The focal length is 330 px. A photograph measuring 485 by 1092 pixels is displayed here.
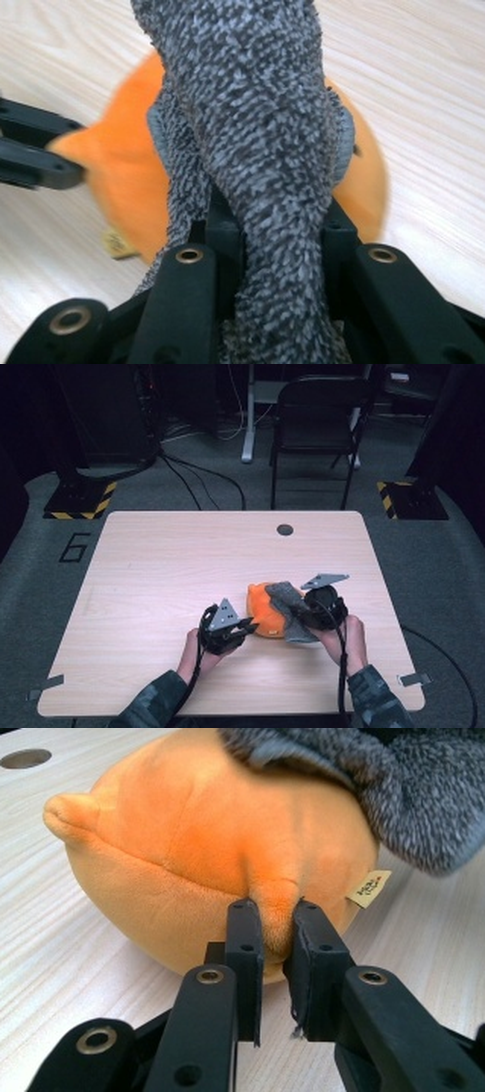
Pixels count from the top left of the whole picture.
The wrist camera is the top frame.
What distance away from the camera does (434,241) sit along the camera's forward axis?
0.20m

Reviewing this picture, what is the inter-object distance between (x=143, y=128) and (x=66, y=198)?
0.422 ft

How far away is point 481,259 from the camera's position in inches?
7.71

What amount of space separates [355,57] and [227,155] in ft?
0.76

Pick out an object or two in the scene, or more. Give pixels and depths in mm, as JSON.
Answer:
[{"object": "grey cloth", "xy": [258, 114], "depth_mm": 72}]

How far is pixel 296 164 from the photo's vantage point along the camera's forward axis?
0.235 feet

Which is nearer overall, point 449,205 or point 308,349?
point 308,349

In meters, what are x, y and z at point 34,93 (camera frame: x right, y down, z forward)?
(-0.162, -0.069, 0.252)

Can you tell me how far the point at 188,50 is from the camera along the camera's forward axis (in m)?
0.08

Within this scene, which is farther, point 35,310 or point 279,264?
point 35,310

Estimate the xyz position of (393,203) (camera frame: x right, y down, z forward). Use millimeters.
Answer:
(96, 14, 211)

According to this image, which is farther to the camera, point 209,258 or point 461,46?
point 461,46

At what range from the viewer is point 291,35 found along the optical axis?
7.3cm

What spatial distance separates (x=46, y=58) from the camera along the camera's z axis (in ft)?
0.88

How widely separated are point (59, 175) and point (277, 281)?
111 mm

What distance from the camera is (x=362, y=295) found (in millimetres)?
64

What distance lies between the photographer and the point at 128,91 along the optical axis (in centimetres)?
13.0

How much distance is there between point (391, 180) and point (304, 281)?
0.577ft
